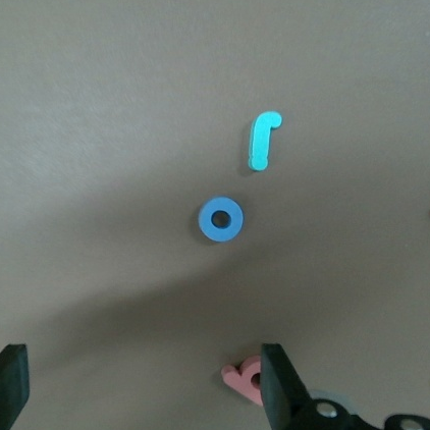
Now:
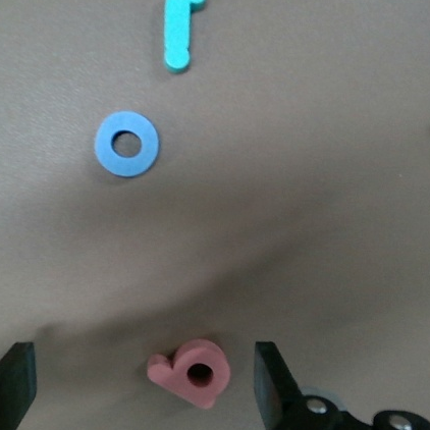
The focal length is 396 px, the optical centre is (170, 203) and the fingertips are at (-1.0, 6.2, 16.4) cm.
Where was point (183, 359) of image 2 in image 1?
[249, 370]
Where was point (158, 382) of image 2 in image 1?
[232, 386]
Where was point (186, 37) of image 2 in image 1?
[267, 150]
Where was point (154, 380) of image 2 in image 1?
[229, 384]
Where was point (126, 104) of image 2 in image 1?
[222, 191]
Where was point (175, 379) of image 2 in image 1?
[244, 384]
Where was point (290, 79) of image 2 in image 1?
[334, 178]
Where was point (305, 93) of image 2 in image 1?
[342, 187]
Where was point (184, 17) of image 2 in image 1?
[266, 137]
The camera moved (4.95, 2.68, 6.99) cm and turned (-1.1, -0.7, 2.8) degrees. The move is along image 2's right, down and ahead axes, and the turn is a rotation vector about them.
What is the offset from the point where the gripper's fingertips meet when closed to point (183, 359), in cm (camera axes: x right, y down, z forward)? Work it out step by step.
Match in image 1: (249, 370)
Lens distortion: small
With the camera's turn undone = (249, 370) rotated by (1.1, 0.7, -2.8) degrees = (261, 357)
Disparity in x = 261 − 183 = 78 px
Pixels from centre = 261 − 170 = 91 px
Depth = (focal length × move right − pixels from centre × move ahead) ÷ disparity = (396 × 4.95 − 91 × 6.99) ÷ 78 = (1960.2 − 636.09) ÷ 78 = 1324.11 ÷ 78 = 17.0 cm
Right of the camera = (x − centre x) × depth ÷ focal length = (183 − 170) × 17.0 ÷ 396 = 0.6 cm
Down from the camera = (y − centre y) × depth ÷ focal length = (359 − 203) × 17.0 ÷ 396 = 6.7 cm
From the fingertips = (right, down, depth) − fingertips = (0.6, 6.7, 17.0) − (-1.0, 6.2, 16.4) = (1.6, 0.5, 0.6) cm
If I closed now, would that point be between the fingertips? yes
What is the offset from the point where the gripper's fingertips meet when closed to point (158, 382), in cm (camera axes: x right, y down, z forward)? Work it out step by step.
Match in image 1: (232, 386)
Lens distortion: small
With the camera's turn undone = (232, 386) rotated by (1.1, 0.7, -2.8) degrees = (245, 374)
Disparity in x = 245 − 158 = 87 px
Pixels from centre = 245 − 170 = 75 px
Depth = (focal length × move right − pixels from centre × move ahead) ÷ disparity = (396 × 4.95 − 75 × 6.99) ÷ 87 = (1960.2 − 524.25) ÷ 87 = 1435.95 ÷ 87 = 16.5 cm
Right of the camera = (x − centre x) × depth ÷ focal length = (158 − 170) × 16.5 ÷ 396 = -0.5 cm
Down from the camera = (y − centre y) × depth ÷ focal length = (382 − 203) × 16.5 ÷ 396 = 7.5 cm
From the fingertips = (right, down, depth) − fingertips = (-0.5, 7.5, 16.5) − (-1.0, 6.2, 16.4) = (0.5, 1.3, 0.1) cm
If I closed now, would that point be between the fingertips? maybe
